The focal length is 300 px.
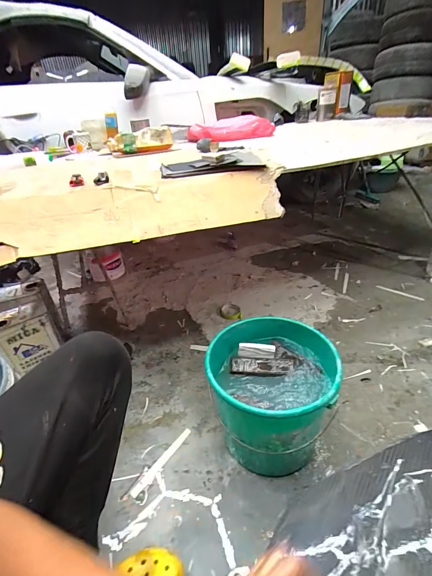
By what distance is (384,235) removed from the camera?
170.8 cm

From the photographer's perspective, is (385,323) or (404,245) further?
(404,245)

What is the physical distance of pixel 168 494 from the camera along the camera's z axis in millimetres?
647

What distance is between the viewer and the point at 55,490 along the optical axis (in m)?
0.384

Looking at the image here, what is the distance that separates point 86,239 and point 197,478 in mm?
593

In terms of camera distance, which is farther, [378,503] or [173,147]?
[173,147]

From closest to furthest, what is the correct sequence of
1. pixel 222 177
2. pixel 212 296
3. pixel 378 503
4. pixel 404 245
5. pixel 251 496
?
pixel 378 503 → pixel 251 496 → pixel 222 177 → pixel 212 296 → pixel 404 245

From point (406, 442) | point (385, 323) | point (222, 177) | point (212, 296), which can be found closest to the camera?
point (406, 442)

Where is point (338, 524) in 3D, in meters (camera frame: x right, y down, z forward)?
(0.153, 0.295, 0.369)

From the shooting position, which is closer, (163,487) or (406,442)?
(406,442)

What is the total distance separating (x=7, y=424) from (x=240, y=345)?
0.479m

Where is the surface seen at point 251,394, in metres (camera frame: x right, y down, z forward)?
(0.076, 0.231, 0.643)

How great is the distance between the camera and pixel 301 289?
131.0cm

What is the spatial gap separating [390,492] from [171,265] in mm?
1320

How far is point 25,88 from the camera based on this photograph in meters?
1.484

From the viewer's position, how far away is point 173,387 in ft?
2.934

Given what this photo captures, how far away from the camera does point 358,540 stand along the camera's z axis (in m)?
0.347

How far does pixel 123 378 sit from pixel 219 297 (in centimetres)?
84.2

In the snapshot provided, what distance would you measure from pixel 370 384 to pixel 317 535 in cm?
58.9

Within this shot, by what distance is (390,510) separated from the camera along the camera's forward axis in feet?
1.195

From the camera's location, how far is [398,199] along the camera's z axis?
2394 millimetres

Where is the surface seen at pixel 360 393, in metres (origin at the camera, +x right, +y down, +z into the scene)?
(0.411, 0.298, 0.839)

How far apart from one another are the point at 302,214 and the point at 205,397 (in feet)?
5.393
